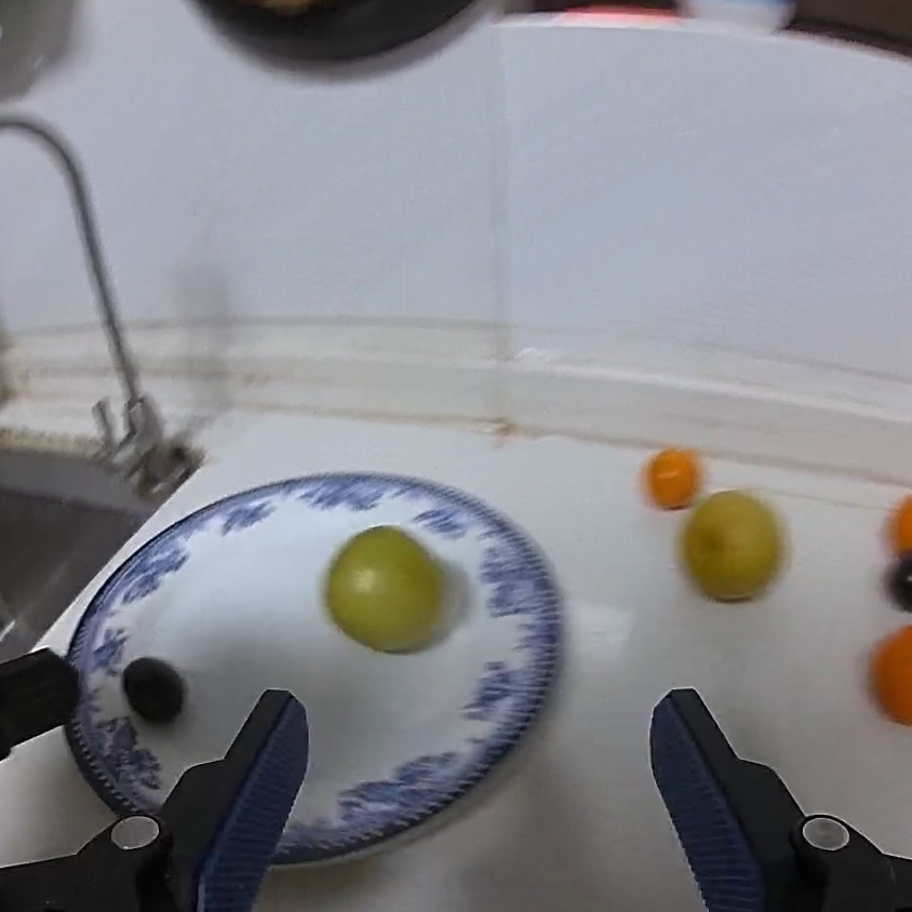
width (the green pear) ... 50 millimetres
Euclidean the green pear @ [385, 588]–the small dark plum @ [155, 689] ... 102 millimetres
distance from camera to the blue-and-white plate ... 262 millimetres
